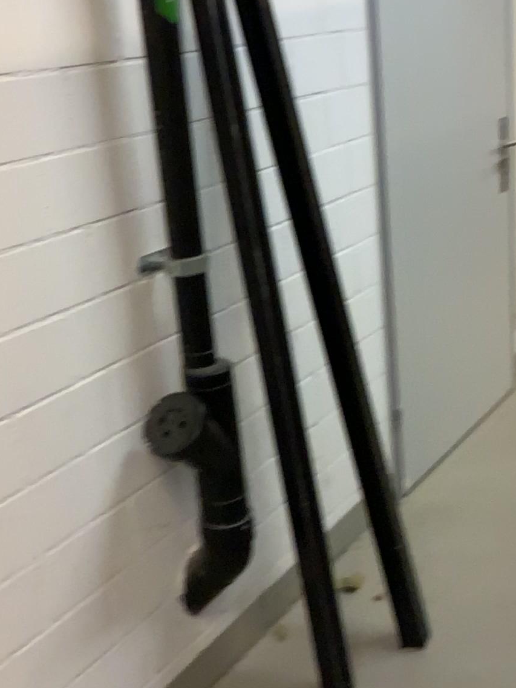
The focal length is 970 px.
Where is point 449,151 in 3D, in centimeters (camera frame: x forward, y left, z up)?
(321, -64, 64)

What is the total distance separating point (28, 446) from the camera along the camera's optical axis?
1805mm

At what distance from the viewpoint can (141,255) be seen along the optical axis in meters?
2.00

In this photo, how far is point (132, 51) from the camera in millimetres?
1909

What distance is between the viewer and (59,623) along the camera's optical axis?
193 centimetres

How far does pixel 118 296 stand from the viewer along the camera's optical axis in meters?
1.97

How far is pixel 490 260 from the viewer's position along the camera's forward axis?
11.8 ft

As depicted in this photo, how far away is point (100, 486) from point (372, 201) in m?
1.26

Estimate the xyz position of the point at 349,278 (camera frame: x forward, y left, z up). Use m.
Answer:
(2.78, -0.26, 0.19)

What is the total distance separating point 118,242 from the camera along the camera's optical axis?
1.95 meters

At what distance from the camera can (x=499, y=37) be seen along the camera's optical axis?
11.6ft

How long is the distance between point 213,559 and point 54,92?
1.12m

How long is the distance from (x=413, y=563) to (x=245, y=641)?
1.91ft

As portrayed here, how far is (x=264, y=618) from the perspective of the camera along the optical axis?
2.57m

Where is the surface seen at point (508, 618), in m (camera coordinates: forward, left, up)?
(2.53, -0.64, -0.70)
